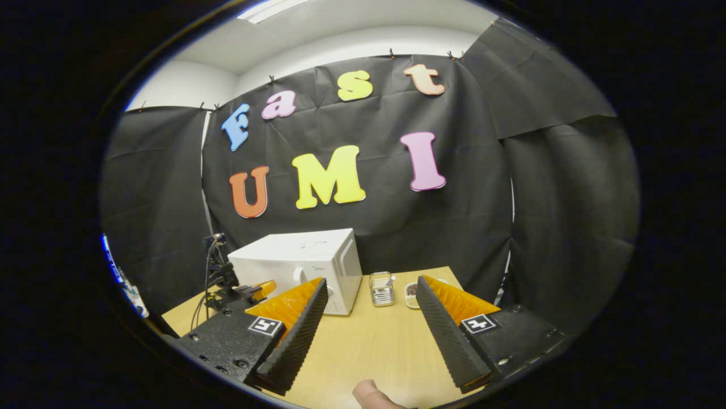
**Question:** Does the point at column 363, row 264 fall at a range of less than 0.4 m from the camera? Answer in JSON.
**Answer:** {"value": false}

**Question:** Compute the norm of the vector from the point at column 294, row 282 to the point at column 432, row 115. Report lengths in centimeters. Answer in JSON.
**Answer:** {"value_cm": 96.6}

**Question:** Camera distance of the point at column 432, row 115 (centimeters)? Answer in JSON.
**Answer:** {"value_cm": 74.5}

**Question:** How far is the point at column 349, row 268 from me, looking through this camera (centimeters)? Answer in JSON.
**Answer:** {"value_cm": 57.1}

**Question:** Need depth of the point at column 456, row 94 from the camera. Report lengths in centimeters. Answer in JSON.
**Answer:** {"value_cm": 70.0}

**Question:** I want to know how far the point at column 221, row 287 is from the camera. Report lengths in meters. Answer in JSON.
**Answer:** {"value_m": 0.272}

